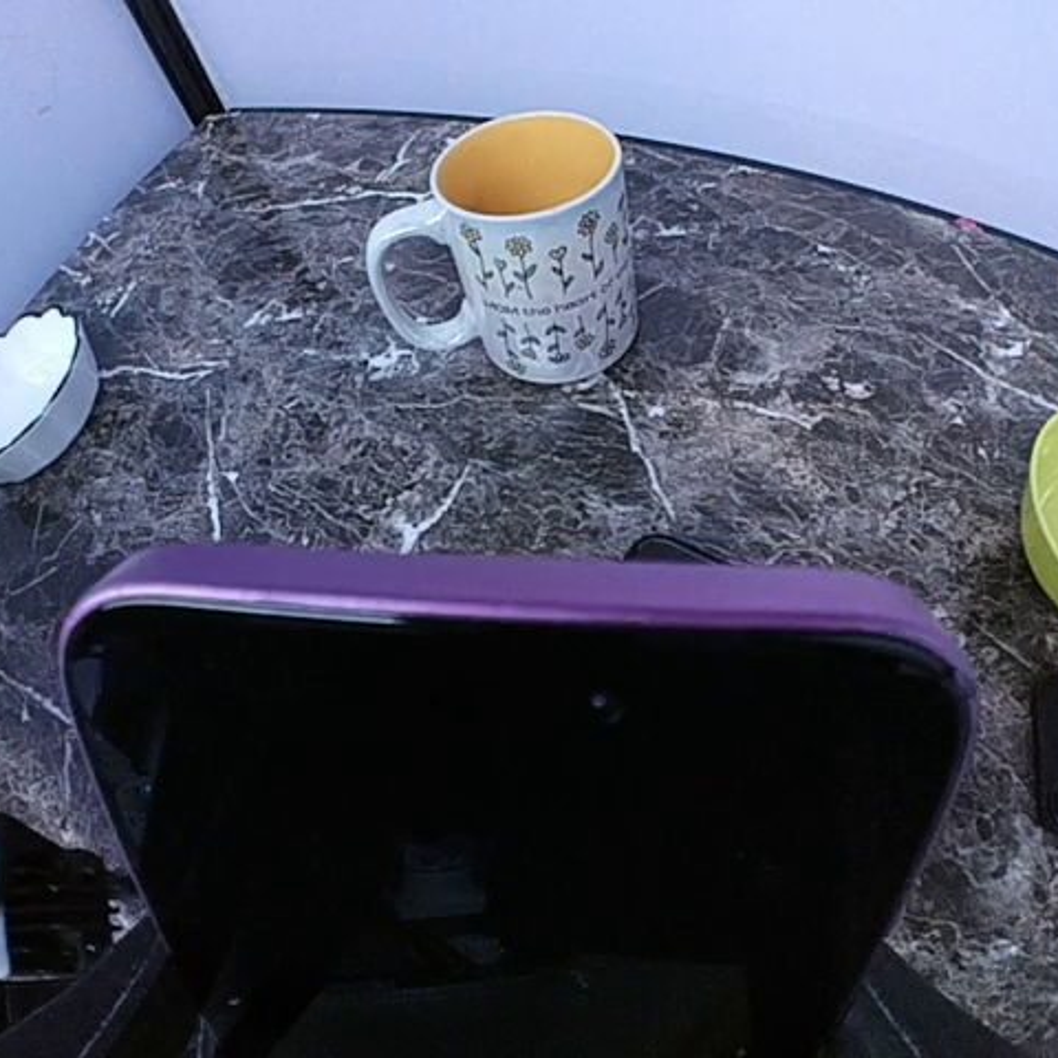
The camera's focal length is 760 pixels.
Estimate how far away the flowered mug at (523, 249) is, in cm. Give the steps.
Real size ~ 12.4 cm
Opposite edges: (366, 263), (630, 241)
Size in the image = sqrt((630 - 366)**2 + (263 - 241)**2) = 265 px
Depth = focal length * real size / size in the image = 760 * 12.4 / 265 = 35.6 cm
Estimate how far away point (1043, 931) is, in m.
0.22
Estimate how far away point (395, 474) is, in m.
0.39
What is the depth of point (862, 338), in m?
0.38
